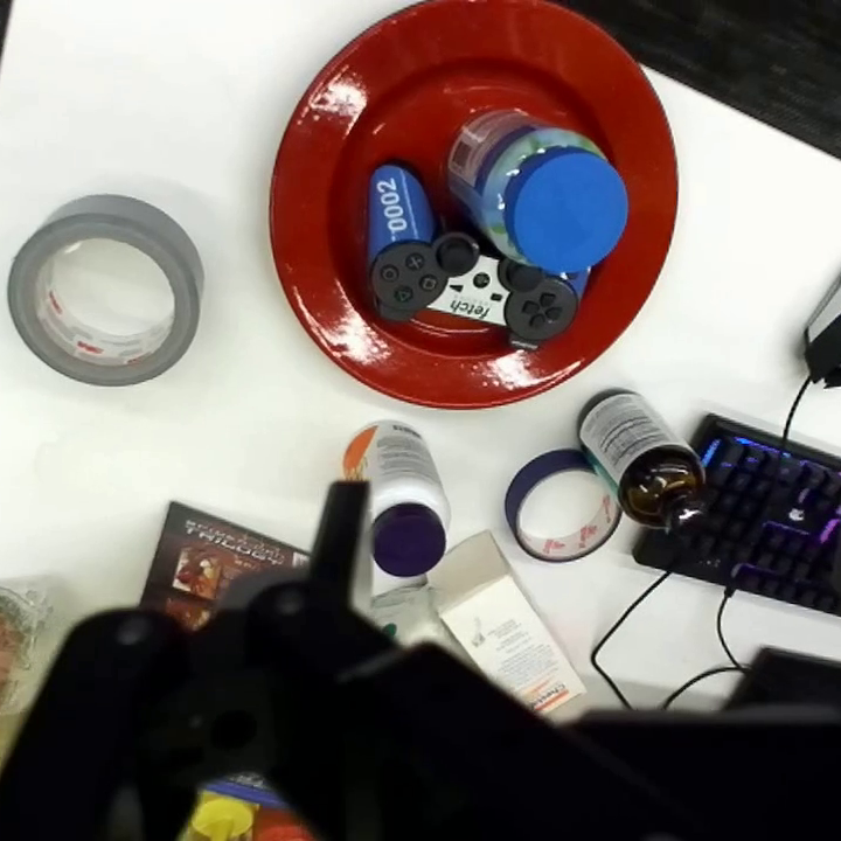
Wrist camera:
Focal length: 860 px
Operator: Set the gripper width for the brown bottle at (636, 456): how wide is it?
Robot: 5 centimeters
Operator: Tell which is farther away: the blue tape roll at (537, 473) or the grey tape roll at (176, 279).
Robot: That's the blue tape roll.
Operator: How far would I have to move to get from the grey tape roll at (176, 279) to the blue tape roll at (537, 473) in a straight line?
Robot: About 29 centimeters, straight-line.
